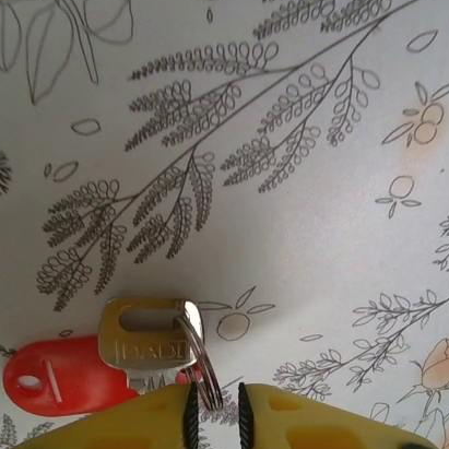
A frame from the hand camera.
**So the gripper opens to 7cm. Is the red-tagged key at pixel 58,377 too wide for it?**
no

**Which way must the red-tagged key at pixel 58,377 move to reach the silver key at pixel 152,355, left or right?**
right

